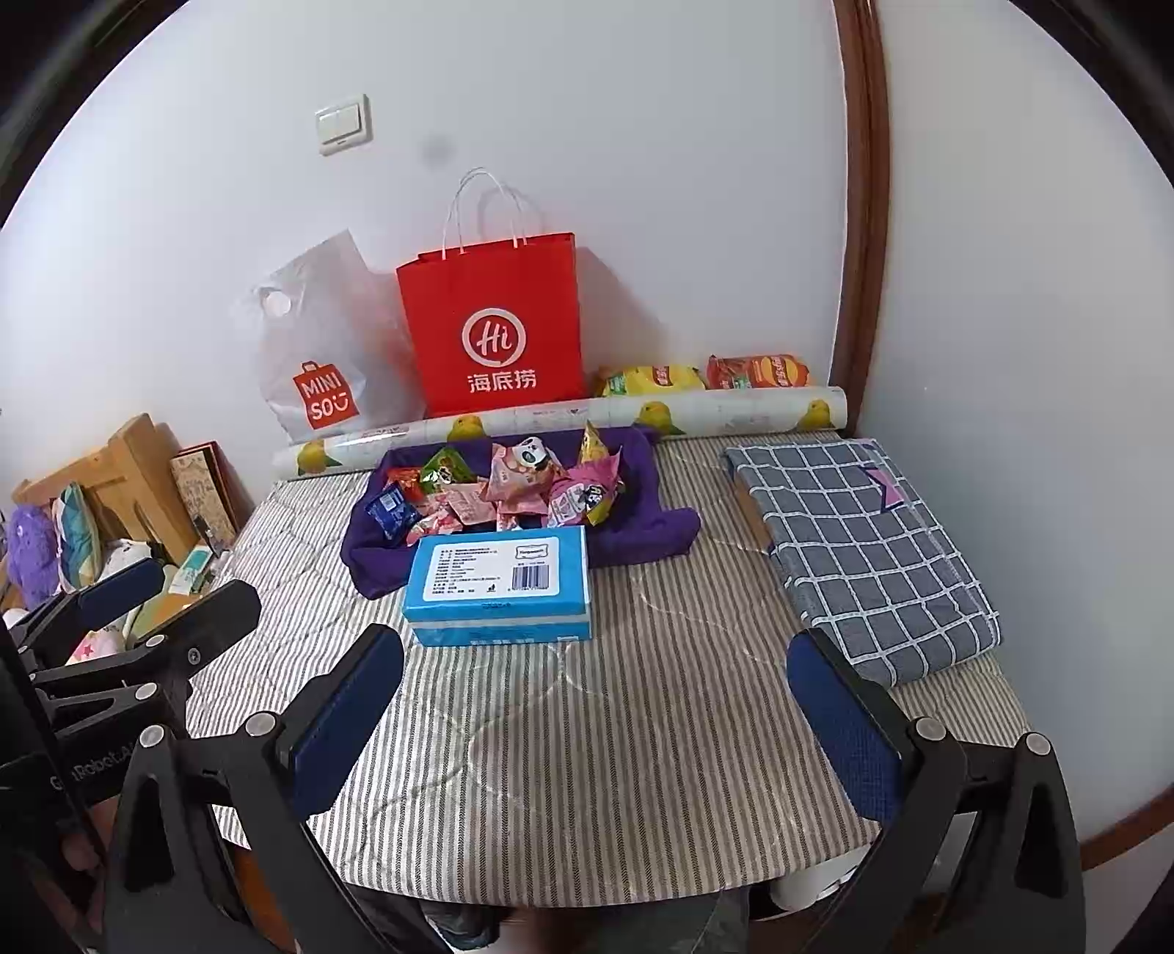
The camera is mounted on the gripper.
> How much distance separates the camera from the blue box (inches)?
14.1 in
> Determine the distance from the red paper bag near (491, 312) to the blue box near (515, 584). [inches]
14.2 in
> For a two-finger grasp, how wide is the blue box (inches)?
3.8 in
